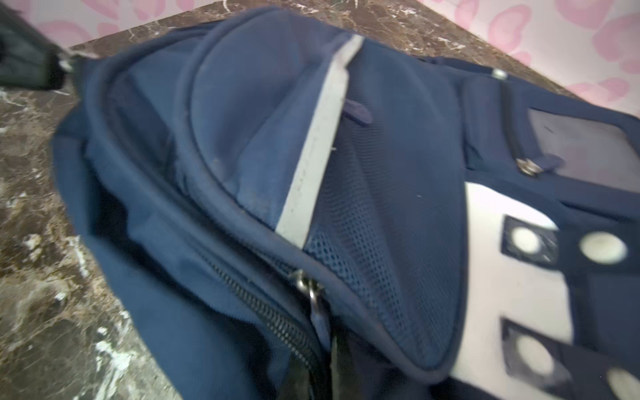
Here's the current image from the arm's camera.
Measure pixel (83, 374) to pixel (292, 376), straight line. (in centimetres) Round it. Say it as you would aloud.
Twenty centimetres

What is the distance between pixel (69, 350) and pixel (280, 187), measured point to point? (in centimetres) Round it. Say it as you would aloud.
Twenty-three centimetres

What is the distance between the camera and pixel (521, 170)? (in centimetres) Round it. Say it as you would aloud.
Sixteen centimetres

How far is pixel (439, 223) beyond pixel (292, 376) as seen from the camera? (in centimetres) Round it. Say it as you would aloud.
Seven centimetres

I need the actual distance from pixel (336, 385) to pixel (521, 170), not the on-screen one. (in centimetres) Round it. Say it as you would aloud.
Nineteen centimetres

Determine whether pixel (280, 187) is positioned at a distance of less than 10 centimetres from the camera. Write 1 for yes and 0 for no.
1

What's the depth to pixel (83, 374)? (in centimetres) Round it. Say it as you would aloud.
Sixteen centimetres

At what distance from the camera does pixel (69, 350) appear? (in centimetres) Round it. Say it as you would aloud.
Seventeen centimetres

